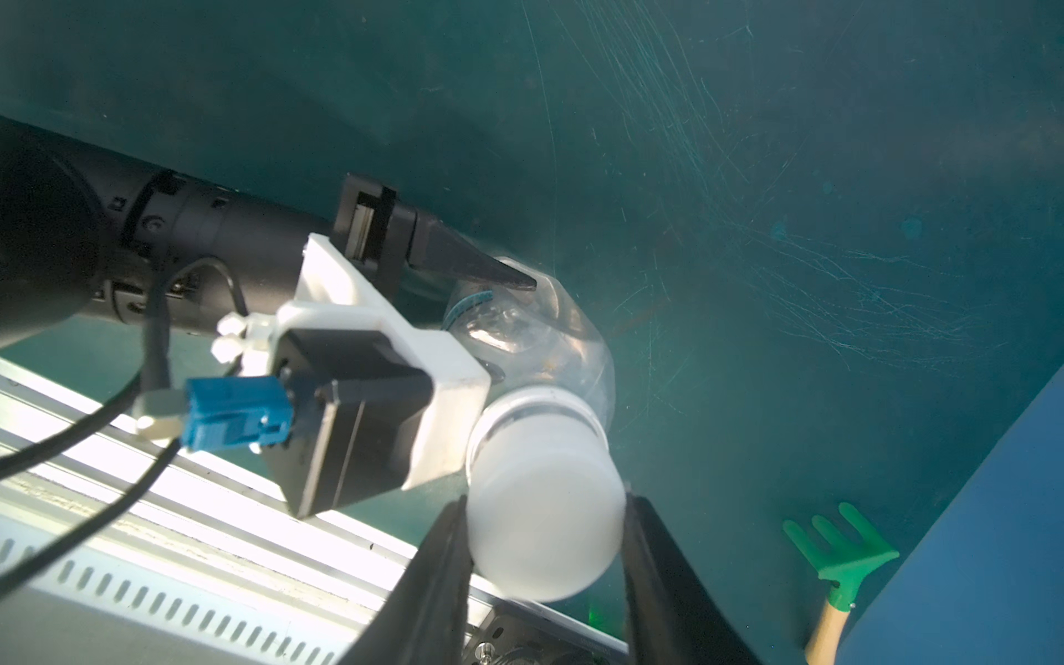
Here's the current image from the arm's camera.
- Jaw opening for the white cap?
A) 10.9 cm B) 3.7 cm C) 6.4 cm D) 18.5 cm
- B
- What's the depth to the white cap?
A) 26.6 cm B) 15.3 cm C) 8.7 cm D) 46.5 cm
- C
